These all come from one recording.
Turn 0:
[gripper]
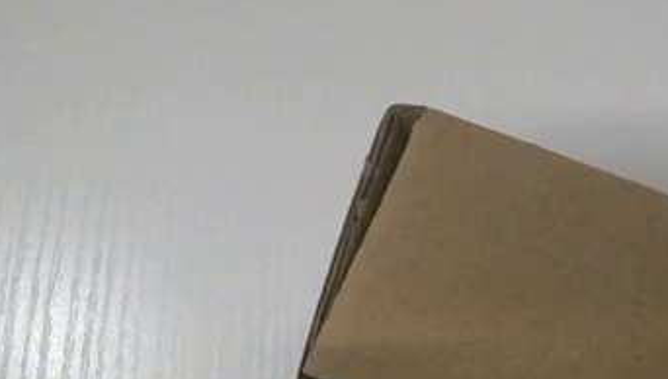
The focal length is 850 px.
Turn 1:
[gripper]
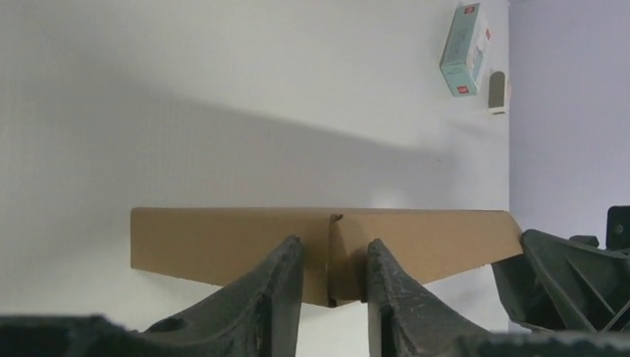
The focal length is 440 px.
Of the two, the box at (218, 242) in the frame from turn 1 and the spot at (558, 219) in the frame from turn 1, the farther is the spot at (558, 219) in the frame from turn 1.
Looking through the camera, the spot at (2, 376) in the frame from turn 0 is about 8 inches away.
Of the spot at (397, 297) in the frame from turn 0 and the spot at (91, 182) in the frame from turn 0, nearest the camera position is the spot at (397, 297) in the frame from turn 0.
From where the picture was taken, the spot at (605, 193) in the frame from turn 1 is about 26 inches away.
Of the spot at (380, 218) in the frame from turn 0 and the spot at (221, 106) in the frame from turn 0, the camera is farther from the spot at (221, 106) in the frame from turn 0.
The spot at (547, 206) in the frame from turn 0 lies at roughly 3 inches from the camera.
